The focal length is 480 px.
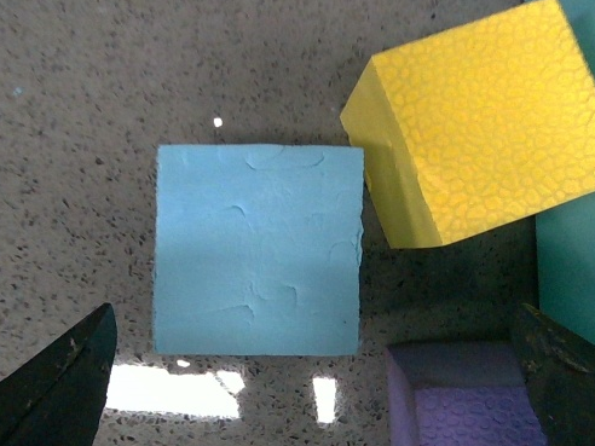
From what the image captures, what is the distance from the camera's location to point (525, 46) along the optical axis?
135mm

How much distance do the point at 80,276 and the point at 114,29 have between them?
10.4 centimetres

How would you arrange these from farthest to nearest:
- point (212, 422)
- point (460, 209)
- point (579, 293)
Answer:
point (212, 422) > point (579, 293) > point (460, 209)

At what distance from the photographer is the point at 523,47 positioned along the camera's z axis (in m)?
0.135

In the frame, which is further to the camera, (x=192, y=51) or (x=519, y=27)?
(x=192, y=51)

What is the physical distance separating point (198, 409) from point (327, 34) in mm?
160

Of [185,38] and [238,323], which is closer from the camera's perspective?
[238,323]

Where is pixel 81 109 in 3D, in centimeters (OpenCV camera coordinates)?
(-9.0, -4.7, 19.3)

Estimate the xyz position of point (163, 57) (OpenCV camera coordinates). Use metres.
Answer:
(-0.056, -0.070, 0.197)

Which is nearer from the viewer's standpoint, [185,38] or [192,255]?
[192,255]

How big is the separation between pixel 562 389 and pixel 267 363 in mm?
119

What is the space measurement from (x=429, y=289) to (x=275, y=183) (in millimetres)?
88

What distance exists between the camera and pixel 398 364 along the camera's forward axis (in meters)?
0.163

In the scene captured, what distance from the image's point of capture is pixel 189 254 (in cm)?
13.5

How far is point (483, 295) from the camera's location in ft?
0.635

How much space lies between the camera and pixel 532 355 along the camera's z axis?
0.318ft

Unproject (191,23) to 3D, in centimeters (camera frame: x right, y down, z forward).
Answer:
(-4.5, -8.5, 19.9)

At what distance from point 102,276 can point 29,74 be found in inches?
3.58

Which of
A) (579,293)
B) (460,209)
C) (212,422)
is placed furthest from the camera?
(212,422)

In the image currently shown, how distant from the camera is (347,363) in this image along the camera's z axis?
0.622 feet

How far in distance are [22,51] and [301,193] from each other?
0.477 feet

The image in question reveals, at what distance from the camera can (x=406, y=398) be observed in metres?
0.148

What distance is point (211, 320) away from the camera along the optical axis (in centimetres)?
13.5
